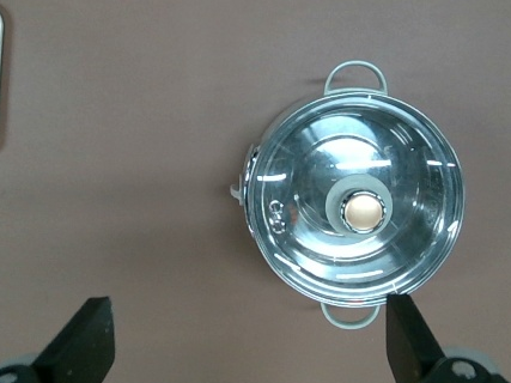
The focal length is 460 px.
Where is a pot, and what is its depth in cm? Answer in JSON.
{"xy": [351, 187], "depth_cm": 47.4}
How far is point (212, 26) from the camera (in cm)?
63.7
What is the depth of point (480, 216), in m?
0.648
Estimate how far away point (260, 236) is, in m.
0.526
